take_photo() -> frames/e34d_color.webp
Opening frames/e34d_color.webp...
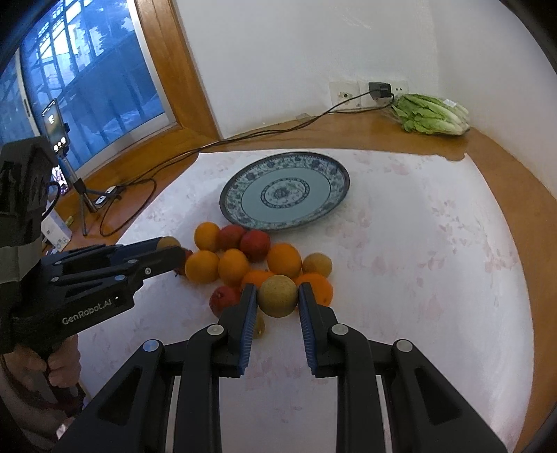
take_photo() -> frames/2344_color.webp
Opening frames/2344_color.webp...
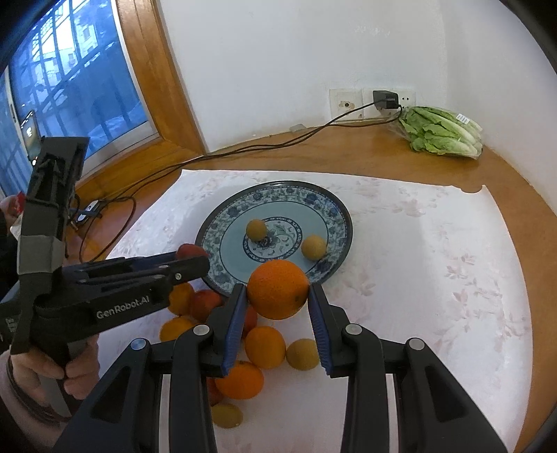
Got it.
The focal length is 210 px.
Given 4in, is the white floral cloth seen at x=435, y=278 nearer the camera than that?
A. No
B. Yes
A
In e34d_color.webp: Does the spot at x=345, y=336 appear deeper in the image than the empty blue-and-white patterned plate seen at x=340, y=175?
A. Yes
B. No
B
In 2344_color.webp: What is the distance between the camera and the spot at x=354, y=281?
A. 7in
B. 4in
A
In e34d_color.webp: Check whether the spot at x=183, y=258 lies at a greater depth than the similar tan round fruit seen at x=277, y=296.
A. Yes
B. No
A
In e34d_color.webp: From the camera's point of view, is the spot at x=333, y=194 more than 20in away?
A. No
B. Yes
A
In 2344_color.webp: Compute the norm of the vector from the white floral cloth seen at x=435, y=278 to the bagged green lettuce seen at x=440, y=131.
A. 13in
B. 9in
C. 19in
A
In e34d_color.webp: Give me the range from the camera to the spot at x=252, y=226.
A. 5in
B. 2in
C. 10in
C
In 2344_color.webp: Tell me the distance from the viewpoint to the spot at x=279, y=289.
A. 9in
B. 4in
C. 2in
B
